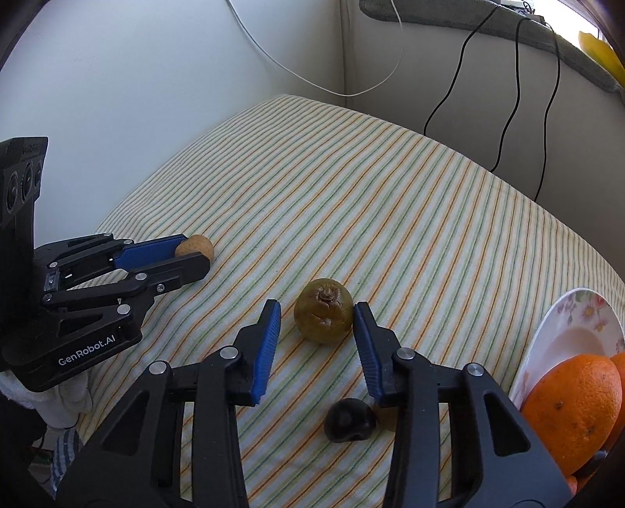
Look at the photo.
(1) Checking: how far is pixel <304, 183> from my camera right now? Round it.
Solution: About 19 cm
(2) How far does the camera sit from pixel <405, 380>? Round it.
Solution: About 7 cm
(3) Give me the range from the camera to pixel <127, 368>. Round it.
Solution: About 11 cm
(4) I'm trying to figure out how much farther back pixel <392, 111> is than pixel <142, 130>. Any idea? Round it.
Solution: About 16 cm
(5) Which of pixel <347, 77> and pixel <222, 270> is the camera farther from?
Solution: Pixel <347, 77>
(6) dist pixel <142, 130> to pixel <222, 270>? Round it.
Solution: About 20 cm
(7) From pixel <392, 111>, how far is pixel <405, 380>? Round it.
Solution: About 43 cm
